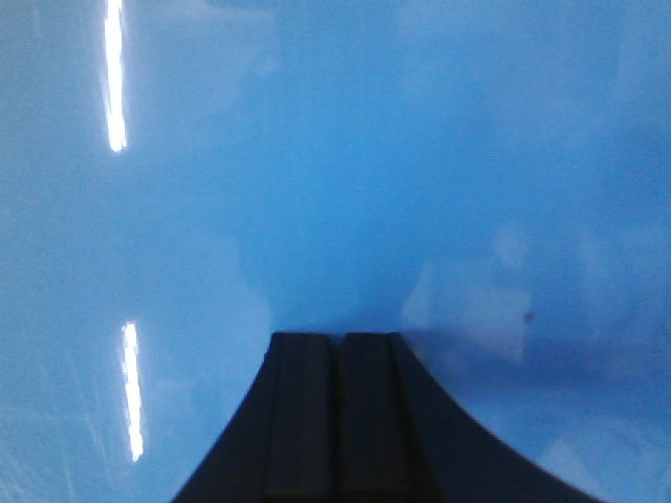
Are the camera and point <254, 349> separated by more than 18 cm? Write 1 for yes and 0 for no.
0
